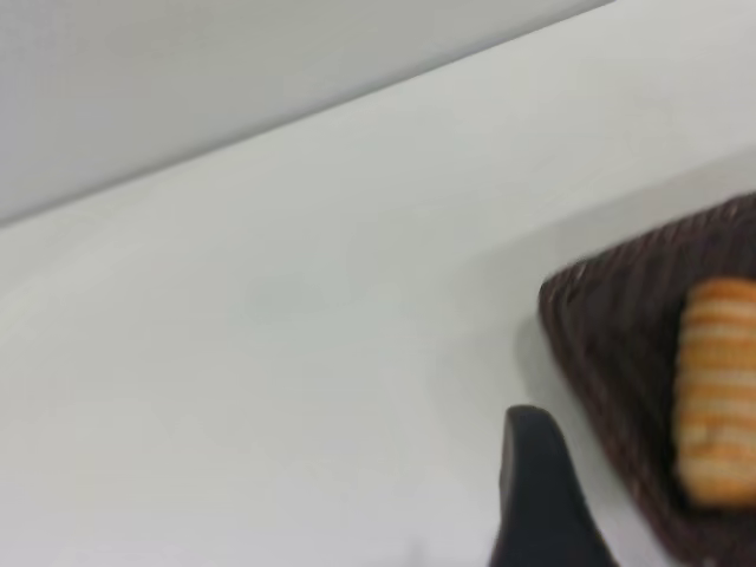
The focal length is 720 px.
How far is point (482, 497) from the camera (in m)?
0.096
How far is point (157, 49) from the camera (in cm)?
52.6
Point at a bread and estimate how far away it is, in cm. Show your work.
Position in the image: (718, 390)
Opposite edges: (714, 279), (714, 509)
Apparent size = 509 − 279 = 230 px
Real size ≈ 14.9 cm
Depth = focal length × real size / apparent size = 720 × 14.9 / 230 = 46.6 cm
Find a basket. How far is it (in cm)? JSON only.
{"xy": [597, 325], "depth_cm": 49.6}
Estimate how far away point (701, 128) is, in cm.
57.8
